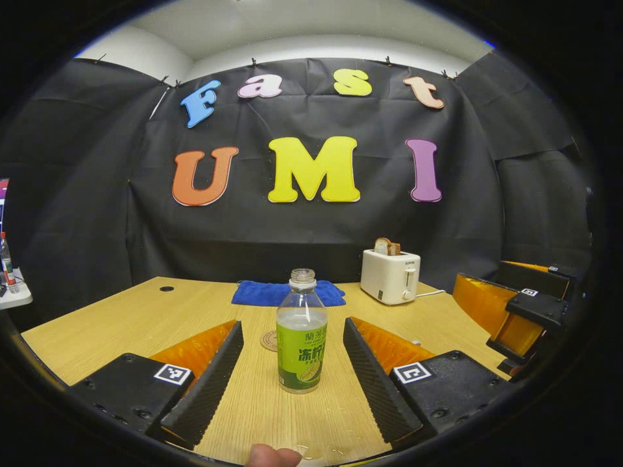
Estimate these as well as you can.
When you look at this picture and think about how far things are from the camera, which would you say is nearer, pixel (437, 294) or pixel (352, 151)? Pixel (437, 294)
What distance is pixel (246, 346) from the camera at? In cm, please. 31.0 cm
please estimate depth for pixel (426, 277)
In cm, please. 72.8 cm
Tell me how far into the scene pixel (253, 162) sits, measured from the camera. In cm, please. 72.2 cm
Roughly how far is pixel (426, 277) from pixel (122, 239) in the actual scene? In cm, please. 126.8 cm
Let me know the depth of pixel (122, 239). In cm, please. 59.9 cm
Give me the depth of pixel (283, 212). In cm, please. 69.7 cm
